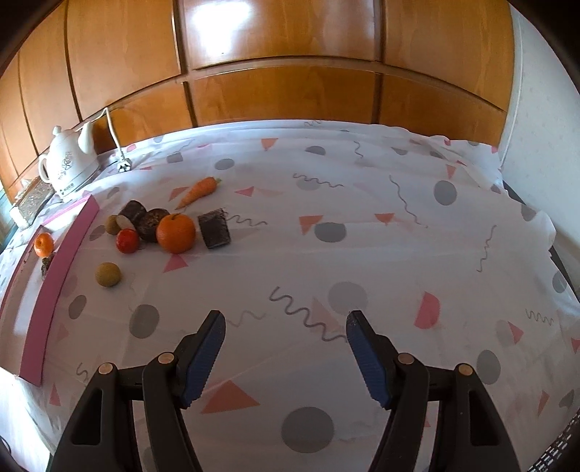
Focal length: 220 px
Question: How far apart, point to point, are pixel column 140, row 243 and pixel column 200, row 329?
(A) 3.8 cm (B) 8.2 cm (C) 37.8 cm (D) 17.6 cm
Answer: D

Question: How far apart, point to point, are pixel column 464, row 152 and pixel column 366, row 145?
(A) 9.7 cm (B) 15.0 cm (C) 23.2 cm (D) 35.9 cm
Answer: C

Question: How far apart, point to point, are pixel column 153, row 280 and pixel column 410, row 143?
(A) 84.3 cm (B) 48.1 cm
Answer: B

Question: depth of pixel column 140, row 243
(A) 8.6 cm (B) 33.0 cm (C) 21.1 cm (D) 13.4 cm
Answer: C

